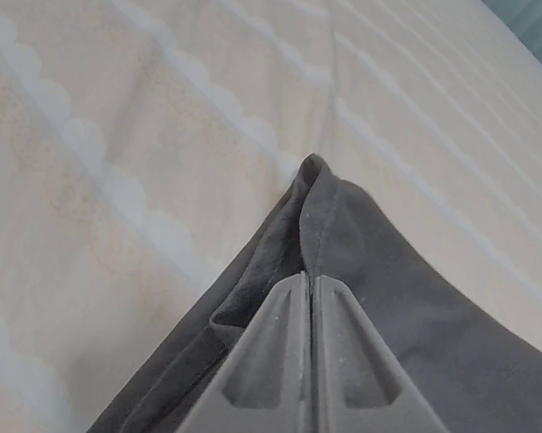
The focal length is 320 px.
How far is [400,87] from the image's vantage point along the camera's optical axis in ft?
0.88

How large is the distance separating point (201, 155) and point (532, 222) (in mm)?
341

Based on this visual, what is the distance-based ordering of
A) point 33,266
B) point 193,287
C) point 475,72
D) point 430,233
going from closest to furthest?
point 33,266, point 193,287, point 430,233, point 475,72

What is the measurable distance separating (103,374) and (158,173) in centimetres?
8.6

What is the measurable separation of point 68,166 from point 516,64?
34.83 inches

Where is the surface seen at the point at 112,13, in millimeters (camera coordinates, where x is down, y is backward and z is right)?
(-117, -161, -103)

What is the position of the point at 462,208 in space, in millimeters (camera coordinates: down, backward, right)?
(1, -239, 156)

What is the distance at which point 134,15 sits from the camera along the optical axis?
168 mm

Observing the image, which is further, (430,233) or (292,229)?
(430,233)

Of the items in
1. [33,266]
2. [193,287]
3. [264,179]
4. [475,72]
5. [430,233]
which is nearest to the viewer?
[33,266]

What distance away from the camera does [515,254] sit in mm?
249

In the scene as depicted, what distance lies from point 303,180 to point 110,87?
0.368ft

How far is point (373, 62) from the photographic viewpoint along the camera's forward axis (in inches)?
10.40

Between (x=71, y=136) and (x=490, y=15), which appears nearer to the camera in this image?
(x=71, y=136)

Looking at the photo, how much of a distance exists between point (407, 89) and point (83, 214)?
28.0 centimetres

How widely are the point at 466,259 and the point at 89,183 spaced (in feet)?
0.80

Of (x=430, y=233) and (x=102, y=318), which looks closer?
(x=102, y=318)

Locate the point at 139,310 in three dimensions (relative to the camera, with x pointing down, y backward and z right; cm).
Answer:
(3.8, -12.6, -5.1)

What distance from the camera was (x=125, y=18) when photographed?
6.46 inches

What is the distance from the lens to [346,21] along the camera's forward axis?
27.4 centimetres

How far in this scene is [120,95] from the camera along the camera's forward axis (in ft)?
0.48

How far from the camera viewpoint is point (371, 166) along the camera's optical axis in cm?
21.1

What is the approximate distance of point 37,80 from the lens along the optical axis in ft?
0.43
